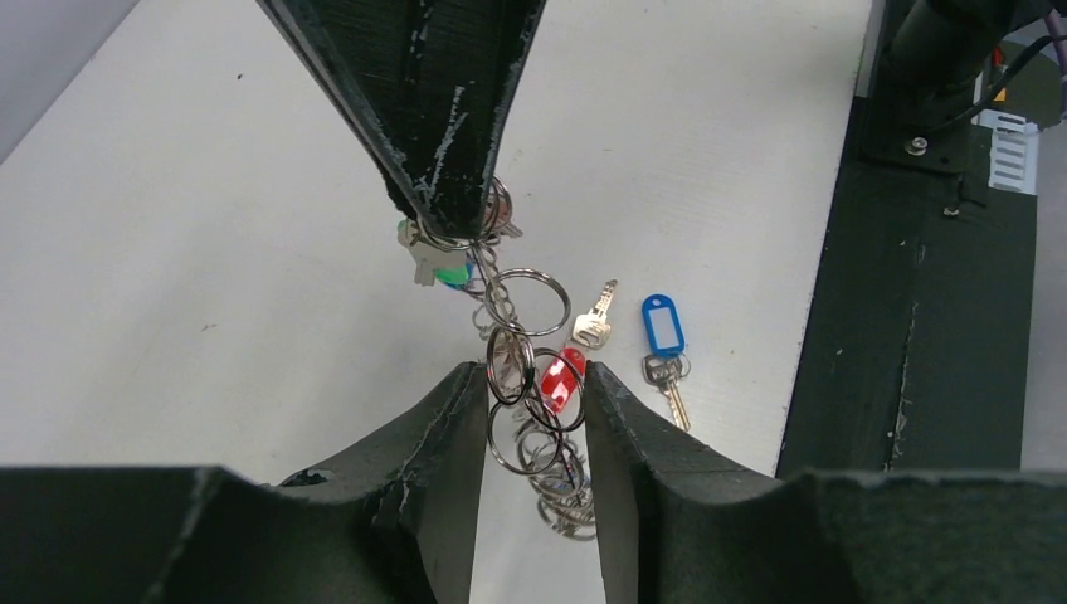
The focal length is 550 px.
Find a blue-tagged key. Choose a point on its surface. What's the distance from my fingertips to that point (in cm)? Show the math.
Where the fingertips would meet: at (536, 375), depth ≈ 14.9 cm
Blue-tagged key: at (657, 308), depth ≈ 36.9 cm
Forward = object depth − fingertip depth = 36.9 − 14.9 = 22.0 cm
Right of the fingertips ≈ 7.9 cm
Down from the fingertips ≈ -1.7 cm
Total distance = √(forward² + right² + down²) = √(22.0² + 7.9² + (-1.7)²) = 23.4 cm
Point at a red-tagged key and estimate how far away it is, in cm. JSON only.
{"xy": [561, 380], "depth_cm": 35.8}
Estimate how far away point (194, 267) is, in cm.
43.2
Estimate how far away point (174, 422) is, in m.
0.38
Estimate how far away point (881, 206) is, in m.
0.38
